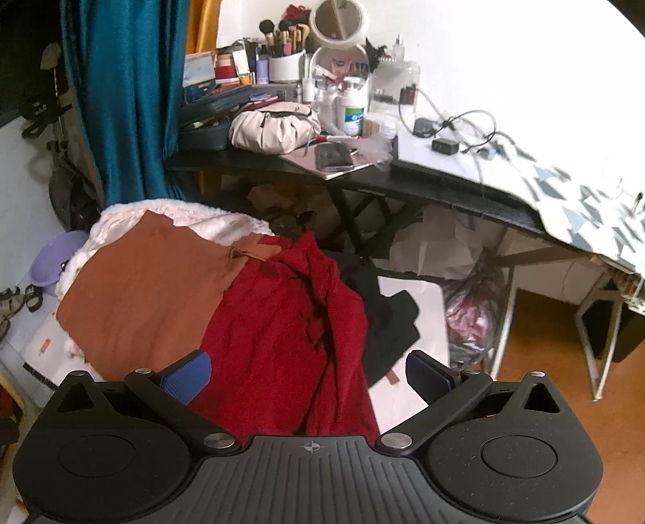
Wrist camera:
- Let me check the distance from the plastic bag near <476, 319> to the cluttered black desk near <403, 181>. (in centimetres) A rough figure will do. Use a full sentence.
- Measured point to point, the plastic bag near <476, 319> and the cluttered black desk near <403, 181> are 62 centimetres apart.
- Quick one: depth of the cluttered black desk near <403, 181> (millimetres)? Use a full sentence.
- The camera sees the cluttered black desk near <403, 181> at a depth of 633 millimetres.
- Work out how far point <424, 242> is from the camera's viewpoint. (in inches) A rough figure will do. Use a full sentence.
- Point <424, 242> is at a depth of 38 inches.
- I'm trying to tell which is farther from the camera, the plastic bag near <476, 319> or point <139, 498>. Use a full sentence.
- In terms of distance to the camera, between the plastic bag near <476, 319> and point <139, 498> the larger belongs to the plastic bag near <476, 319>.
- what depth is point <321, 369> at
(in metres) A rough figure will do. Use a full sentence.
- Looking through the camera, point <321, 369> is about 0.47 metres away.
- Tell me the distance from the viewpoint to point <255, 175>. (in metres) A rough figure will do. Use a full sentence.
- Along the camera's viewing axis, point <255, 175> is 0.69 metres out.
